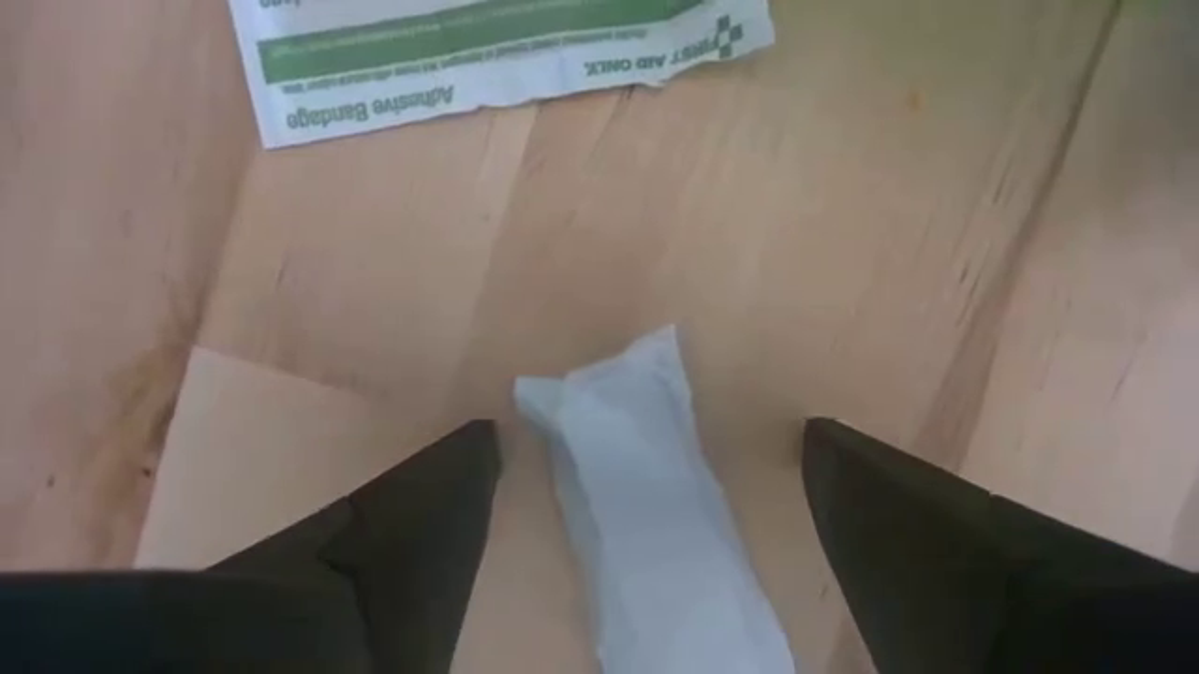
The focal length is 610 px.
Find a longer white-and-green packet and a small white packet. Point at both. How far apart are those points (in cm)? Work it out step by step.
Longer white-and-green packet: at (489, 58), depth: about 10.4 cm
Small white packet: at (647, 495), depth: about 11.0 cm
Gap in the image plane: about 8.1 cm
Depth gap = 11.0 - 10.4 = 0.6 cm
Distance = sqrt(gap in the image plane^2 + depth gap^2) = sqrt(8.1^2 + 0.6^2) = 8.1 cm
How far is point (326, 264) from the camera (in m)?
0.11
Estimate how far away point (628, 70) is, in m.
0.10
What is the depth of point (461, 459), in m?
0.09
